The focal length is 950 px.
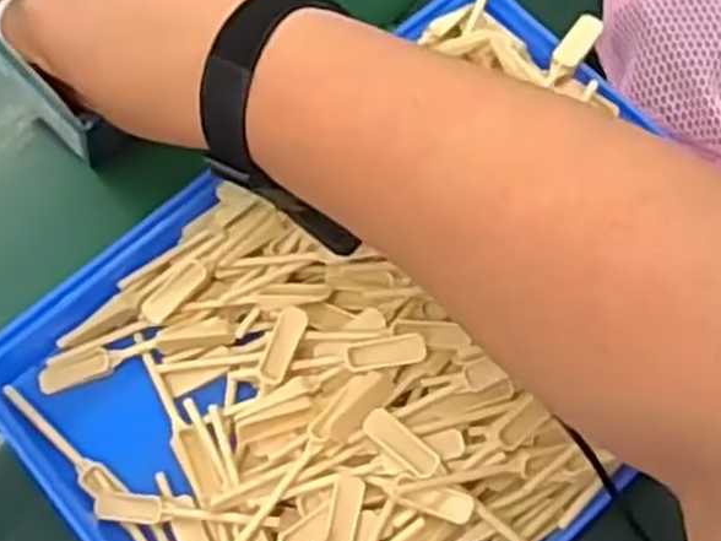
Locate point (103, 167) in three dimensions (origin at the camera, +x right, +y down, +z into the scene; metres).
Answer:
(-0.138, -0.055, 0.522)

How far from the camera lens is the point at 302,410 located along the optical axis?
40.7cm

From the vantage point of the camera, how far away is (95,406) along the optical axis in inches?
17.62

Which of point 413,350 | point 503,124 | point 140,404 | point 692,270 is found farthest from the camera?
point 140,404

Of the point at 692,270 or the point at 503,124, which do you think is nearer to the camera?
the point at 692,270

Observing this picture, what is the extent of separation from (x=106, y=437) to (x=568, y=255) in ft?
0.86

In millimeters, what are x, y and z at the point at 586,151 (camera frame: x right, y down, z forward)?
(67, -35, 276)

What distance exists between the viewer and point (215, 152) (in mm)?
360

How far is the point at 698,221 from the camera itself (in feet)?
0.84

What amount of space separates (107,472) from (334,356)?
119 millimetres

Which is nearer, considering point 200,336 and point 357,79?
point 357,79

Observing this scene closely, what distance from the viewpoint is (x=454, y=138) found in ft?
0.98

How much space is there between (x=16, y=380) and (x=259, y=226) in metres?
0.13

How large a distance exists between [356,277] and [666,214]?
0.19 m

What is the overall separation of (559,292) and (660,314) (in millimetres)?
30

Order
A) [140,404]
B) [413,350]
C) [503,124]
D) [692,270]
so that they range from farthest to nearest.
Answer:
[140,404] > [413,350] > [503,124] > [692,270]

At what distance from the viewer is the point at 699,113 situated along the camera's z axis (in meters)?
0.44

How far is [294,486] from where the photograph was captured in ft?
1.31

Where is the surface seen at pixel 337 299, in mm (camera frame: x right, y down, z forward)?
(-10, 14, 428)

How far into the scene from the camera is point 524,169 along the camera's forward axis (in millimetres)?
280

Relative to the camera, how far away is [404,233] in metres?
0.32

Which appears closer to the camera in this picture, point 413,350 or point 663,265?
point 663,265

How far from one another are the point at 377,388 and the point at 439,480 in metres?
0.05
